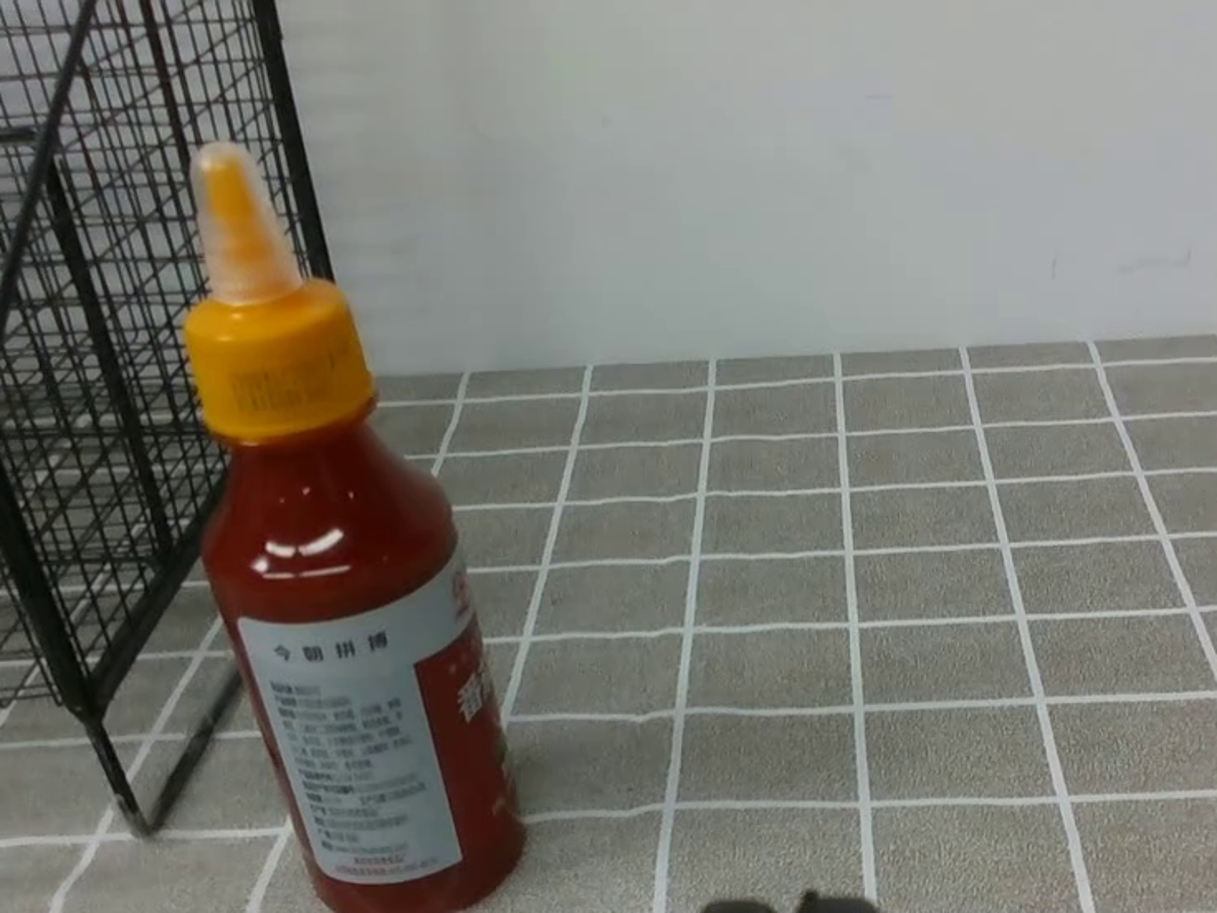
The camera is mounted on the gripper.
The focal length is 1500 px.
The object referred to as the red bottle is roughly 175 millimetres long.
